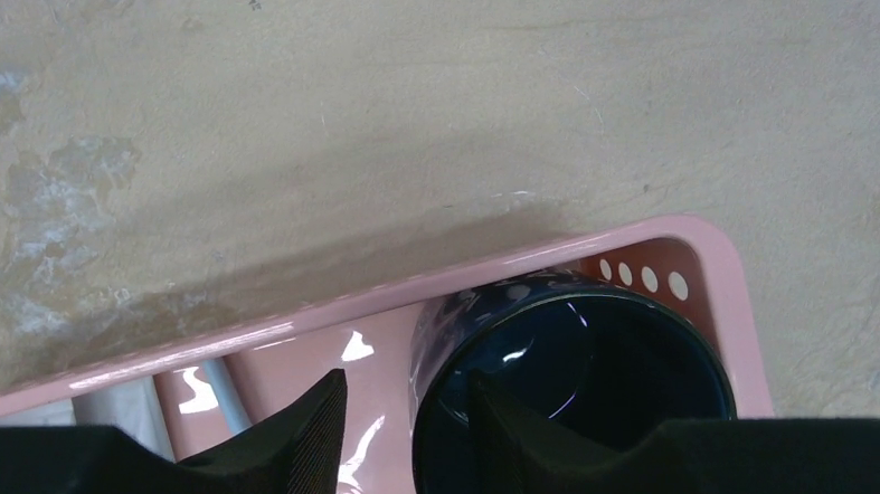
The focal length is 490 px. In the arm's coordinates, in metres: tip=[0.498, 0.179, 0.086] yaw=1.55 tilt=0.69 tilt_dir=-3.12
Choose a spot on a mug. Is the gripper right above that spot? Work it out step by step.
Mug: at (598, 357)
Spot straight below the gripper: (412, 332)
Offset right in the picture: about 0.075 m
Offset up in the picture: about -0.007 m
Picture right, in the arm's axes = (cos(yaw), sin(yaw)) = (cos(1.55), sin(1.55)) = (0.021, 1.000)
Picture up, in the arm's axes = (-sin(yaw), cos(yaw)) = (-1.000, 0.021)
Move = offset right * picture right + offset up * picture up = 0.075 * (0.021, 1.000) + (-0.007) * (-1.000, 0.021) = (0.009, 0.075) m
Target = tip + move = (0.498, 0.179) + (0.009, 0.075) = (0.507, 0.254) m
Distance to move = sqrt(0.009^2 + 0.075^2) = 0.076 m
Lined up (within 0.02 m)? 0.076 >= 0.02, so no
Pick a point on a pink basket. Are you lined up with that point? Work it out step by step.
Pink basket: at (668, 256)
Spot straight below the gripper: (412, 332)
Offset right in the picture: about 0.075 m
Offset up in the picture: about 0.037 m
Picture right, in the arm's axes = (cos(yaw), sin(yaw)) = (cos(1.55), sin(1.55)) = (0.021, 1.000)
Picture up, in the arm's axes = (-sin(yaw), cos(yaw)) = (-1.000, 0.021)
Move = offset right * picture right + offset up * picture up = 0.075 * (0.021, 1.000) + 0.037 * (-1.000, 0.021) = (-0.035, 0.076) m
Target = tip + move = (0.498, 0.179) + (-0.035, 0.076) = (0.463, 0.255) m
Distance to move = sqrt((-0.035)^2 + 0.076^2) = 0.084 m
Lined up (within 0.02 m)? 0.084 >= 0.02, so no
